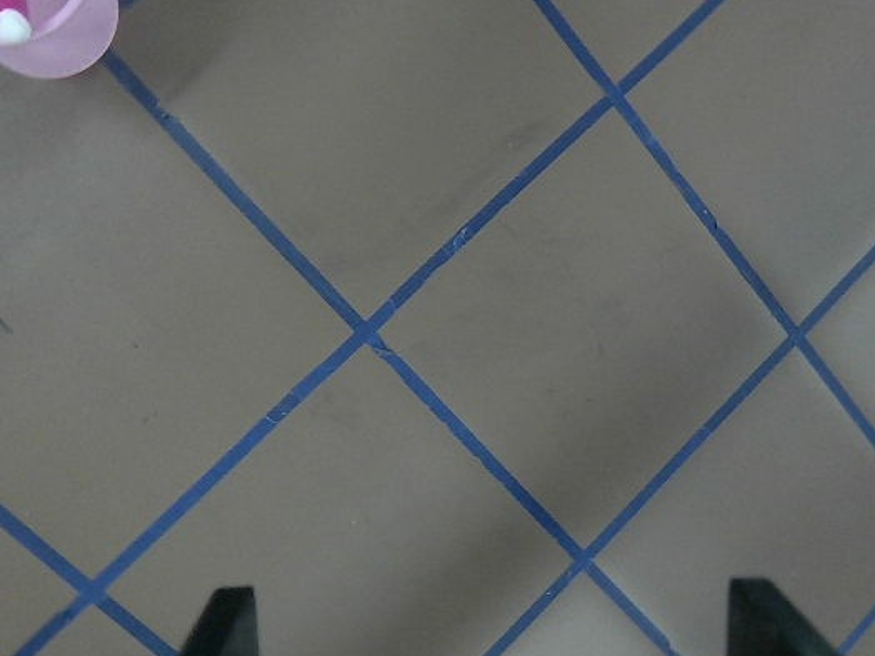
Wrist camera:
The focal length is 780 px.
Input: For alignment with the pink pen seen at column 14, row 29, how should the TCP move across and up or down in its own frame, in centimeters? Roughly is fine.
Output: The gripper should go 20 centimeters to the left and 17 centimeters up.
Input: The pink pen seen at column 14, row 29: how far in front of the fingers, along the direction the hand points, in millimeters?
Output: The pink pen seen at column 14, row 29 is 208 millimeters ahead.
